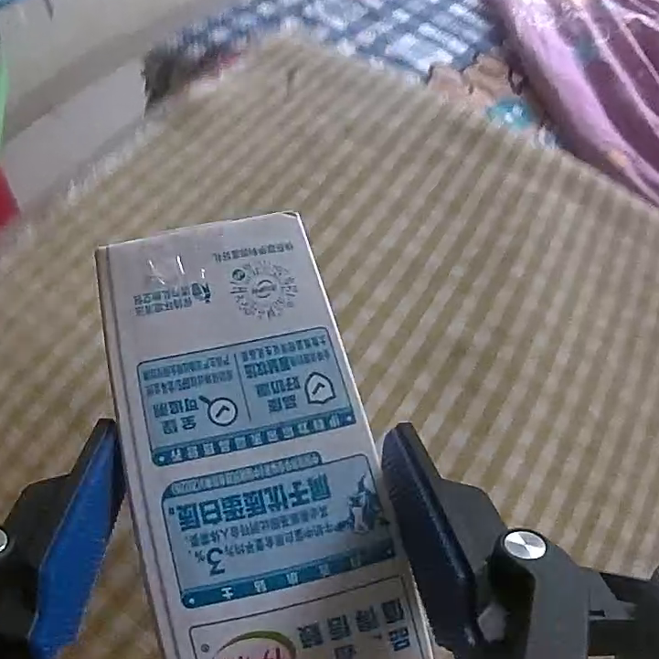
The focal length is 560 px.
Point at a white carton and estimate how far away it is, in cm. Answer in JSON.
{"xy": [280, 582], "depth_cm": 9.1}
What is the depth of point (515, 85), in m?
0.81
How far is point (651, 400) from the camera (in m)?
0.17
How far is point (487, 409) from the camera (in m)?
0.17
